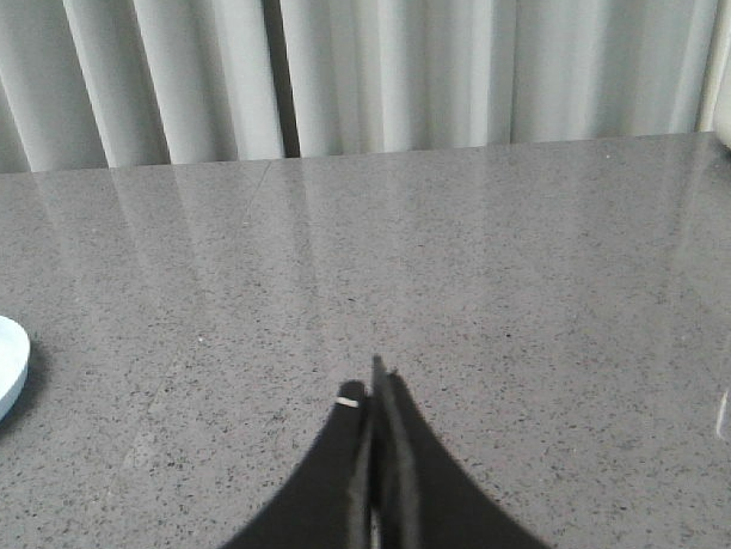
which nearer the point at 268,262 vs the point at 219,351: The point at 219,351
point-to-point distance the point at 103,471–the point at 219,351: 113 mm
more distant: the point at 504,110 or the point at 103,471: The point at 504,110
